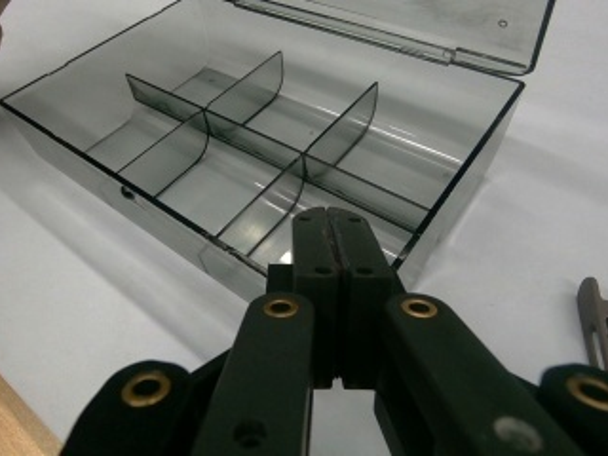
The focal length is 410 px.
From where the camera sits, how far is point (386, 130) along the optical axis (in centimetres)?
21.1

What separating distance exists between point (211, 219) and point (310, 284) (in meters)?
0.115

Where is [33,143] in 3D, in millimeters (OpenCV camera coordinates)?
(-128, -40, 191)

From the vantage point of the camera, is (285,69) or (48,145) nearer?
(48,145)

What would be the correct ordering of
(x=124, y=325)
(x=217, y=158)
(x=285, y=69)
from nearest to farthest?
1. (x=124, y=325)
2. (x=217, y=158)
3. (x=285, y=69)

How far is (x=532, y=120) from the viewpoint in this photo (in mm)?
210

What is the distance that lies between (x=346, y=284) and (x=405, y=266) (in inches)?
1.91

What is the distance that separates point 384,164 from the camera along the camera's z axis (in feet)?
0.645

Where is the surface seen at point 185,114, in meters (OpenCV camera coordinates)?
(-0.060, -0.057, 0.207)

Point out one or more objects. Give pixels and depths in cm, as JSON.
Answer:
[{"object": "box wall", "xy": [270, 162], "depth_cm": 18.9}]

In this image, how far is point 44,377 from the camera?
0.143 metres

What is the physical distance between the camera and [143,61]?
22.3cm

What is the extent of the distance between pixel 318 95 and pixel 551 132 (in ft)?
0.389

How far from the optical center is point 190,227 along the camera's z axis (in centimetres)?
12.4

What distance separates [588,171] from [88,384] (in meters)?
0.222

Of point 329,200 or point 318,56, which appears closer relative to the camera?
point 329,200

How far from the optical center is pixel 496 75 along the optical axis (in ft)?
0.526

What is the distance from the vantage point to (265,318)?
0.068 meters
